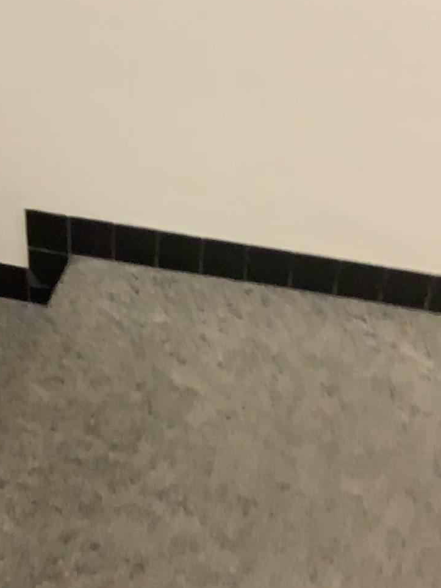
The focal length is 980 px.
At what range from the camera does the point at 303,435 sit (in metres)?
1.79

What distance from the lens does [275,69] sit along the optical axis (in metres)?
1.84

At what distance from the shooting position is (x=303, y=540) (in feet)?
5.23

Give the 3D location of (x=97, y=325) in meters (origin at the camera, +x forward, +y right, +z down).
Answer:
(2.01, -0.25, 0.07)

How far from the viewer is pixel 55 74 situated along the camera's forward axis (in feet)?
6.30

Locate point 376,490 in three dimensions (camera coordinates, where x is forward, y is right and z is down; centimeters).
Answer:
(169, 27, 34)

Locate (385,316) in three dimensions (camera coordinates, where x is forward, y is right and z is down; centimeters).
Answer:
(208, 35, 5)

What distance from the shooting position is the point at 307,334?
2018 mm

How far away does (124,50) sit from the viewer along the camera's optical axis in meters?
1.87

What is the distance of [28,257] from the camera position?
2.20 meters

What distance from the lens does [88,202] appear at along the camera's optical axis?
2088 millimetres

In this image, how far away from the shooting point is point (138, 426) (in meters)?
1.78

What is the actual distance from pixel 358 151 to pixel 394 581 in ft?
2.70
